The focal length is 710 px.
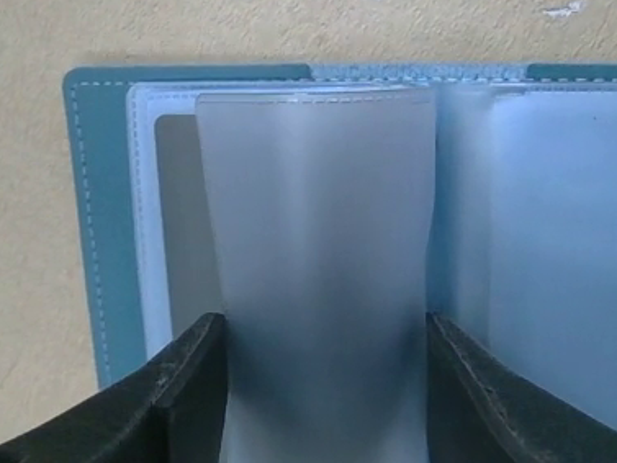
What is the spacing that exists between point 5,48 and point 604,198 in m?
0.14

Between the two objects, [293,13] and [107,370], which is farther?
[107,370]

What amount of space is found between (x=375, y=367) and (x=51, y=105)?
0.10 meters

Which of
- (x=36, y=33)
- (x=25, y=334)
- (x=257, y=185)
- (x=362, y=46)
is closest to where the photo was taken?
(x=257, y=185)

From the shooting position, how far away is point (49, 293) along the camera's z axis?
0.19 m

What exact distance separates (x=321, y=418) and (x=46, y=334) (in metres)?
0.09

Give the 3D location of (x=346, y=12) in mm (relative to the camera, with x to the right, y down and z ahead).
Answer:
(8, -44, 145)

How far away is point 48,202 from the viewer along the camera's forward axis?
18.0 cm

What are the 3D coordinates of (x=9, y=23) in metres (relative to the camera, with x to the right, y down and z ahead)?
(-0.071, -0.049, 0.172)

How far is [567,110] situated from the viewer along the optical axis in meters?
0.13

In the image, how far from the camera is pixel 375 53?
145 millimetres

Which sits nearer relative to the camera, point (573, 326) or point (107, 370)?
point (573, 326)

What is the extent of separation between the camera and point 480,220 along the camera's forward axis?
0.14 metres

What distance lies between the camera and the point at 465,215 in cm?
14.0

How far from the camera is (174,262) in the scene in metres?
0.17

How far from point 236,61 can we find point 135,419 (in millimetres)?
90

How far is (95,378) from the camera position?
189mm

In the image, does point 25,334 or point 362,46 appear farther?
point 25,334

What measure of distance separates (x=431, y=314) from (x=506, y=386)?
0.04 meters

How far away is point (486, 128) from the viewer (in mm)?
136

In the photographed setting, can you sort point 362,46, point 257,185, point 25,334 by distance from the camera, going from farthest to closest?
point 25,334
point 362,46
point 257,185

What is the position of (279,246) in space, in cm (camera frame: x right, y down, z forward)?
(-0.5, 0.3, 12.5)

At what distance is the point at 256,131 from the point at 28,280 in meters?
0.10
